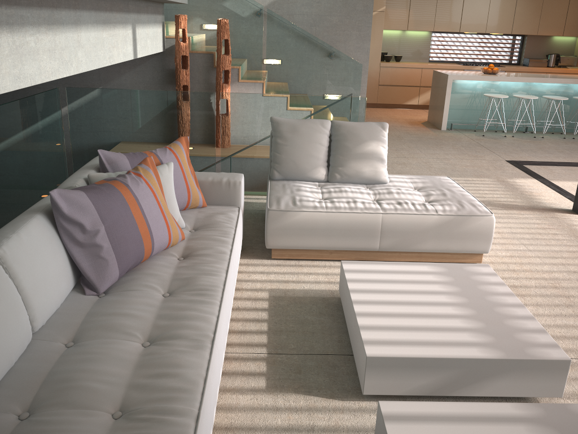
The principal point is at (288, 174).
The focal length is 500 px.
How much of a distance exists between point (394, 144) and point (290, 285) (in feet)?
14.2

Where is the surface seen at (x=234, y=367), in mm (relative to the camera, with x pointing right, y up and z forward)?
(-264, -932, 2418)

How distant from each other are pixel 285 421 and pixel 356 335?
0.52m

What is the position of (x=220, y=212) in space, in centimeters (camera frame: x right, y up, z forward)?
(-44, -24, 323)

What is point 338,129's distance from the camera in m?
3.98

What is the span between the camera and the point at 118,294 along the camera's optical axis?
89.8 inches

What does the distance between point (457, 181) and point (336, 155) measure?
2141 mm

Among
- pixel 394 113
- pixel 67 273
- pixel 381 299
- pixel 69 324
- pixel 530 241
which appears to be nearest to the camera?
pixel 69 324

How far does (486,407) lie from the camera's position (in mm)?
1880

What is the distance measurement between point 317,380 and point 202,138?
2.79m

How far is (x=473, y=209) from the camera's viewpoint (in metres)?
3.49

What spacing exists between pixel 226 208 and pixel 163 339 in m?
1.44

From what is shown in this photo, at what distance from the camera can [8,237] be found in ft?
6.46

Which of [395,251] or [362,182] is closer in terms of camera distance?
[395,251]

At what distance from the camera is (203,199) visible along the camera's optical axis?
330 centimetres

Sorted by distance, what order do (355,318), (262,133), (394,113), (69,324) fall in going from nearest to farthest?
(69,324)
(355,318)
(262,133)
(394,113)

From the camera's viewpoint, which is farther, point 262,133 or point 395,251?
point 262,133

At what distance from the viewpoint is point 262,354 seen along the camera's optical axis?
2.53m

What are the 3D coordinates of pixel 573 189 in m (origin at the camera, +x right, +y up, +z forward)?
(3.10, -0.15, 5.44)

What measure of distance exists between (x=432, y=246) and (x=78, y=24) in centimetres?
294

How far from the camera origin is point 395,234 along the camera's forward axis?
343 centimetres

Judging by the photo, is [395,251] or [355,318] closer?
[355,318]

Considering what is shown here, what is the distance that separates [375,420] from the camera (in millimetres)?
2126
